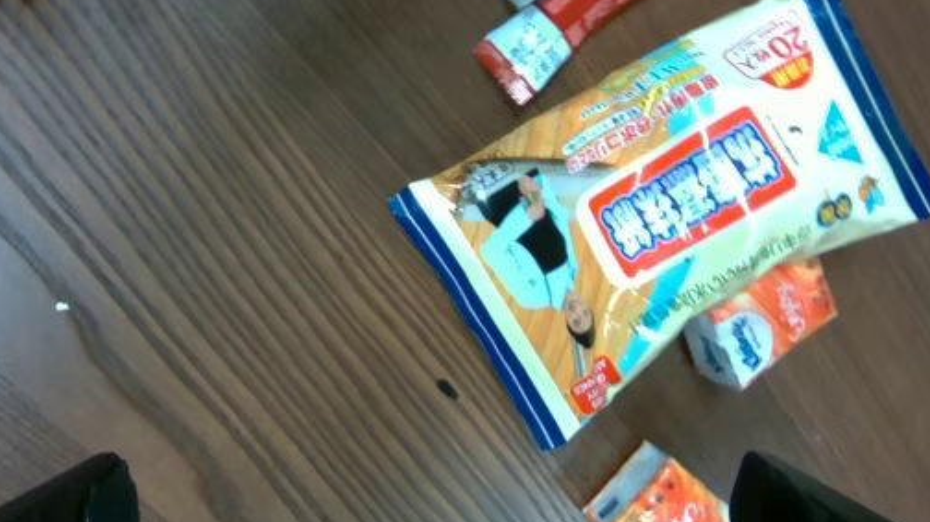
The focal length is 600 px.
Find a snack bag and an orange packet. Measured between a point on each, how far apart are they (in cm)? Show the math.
Snack bag: at (726, 163), depth ~ 25.8 cm
Orange packet: at (657, 513), depth ~ 29.4 cm
Difference across the image ~ 16.7 cm
Depth difference = 29.4 - 25.8 = 3.6 cm
Total distance = sqrt(difference across the image**2 + depth difference**2) = sqrt(16.7**2 + 3.6**2) = 17.1 cm
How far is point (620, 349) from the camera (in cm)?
27.2
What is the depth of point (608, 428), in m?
0.312
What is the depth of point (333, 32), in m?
0.252
